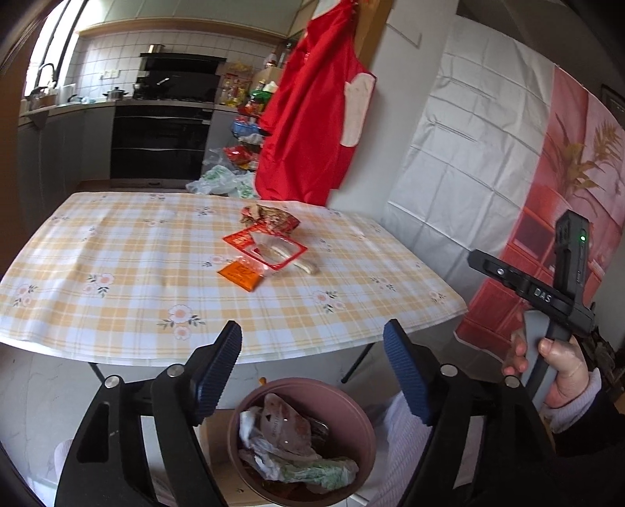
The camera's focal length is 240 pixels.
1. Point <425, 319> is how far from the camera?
519mm.
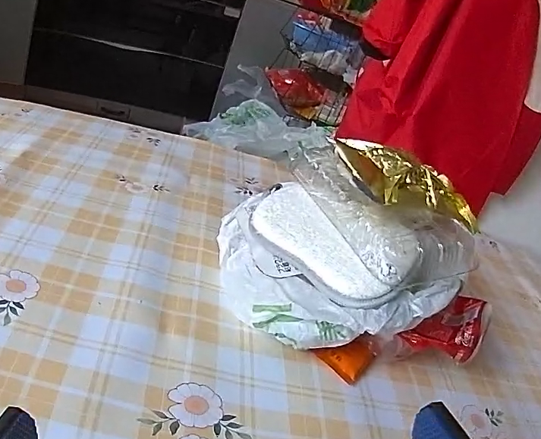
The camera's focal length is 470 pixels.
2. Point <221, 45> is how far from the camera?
1990mm.
